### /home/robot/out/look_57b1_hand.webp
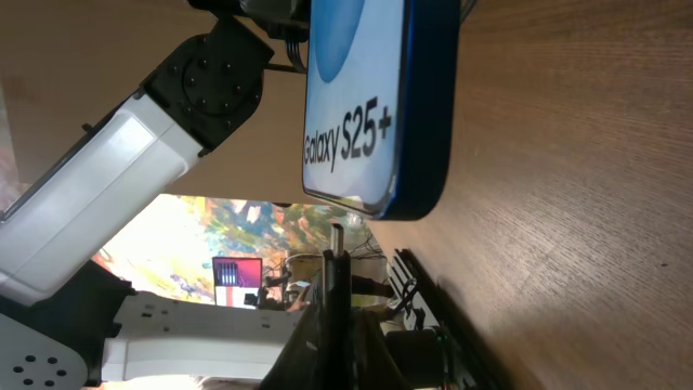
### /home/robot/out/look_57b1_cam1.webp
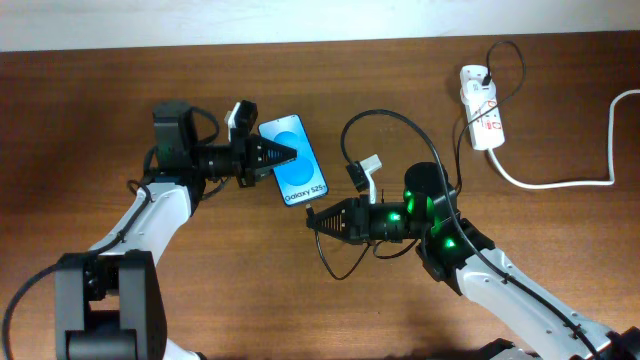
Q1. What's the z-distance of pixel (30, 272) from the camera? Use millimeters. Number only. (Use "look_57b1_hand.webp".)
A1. 251

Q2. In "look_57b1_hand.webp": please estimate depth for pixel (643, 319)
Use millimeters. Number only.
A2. 224

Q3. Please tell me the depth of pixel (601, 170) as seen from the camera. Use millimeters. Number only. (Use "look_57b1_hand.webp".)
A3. 256

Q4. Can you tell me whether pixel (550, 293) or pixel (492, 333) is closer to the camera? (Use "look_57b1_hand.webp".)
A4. pixel (550, 293)

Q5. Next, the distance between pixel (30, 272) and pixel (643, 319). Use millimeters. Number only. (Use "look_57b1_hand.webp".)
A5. 420

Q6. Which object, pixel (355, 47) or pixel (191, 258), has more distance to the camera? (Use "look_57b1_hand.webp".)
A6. pixel (191, 258)

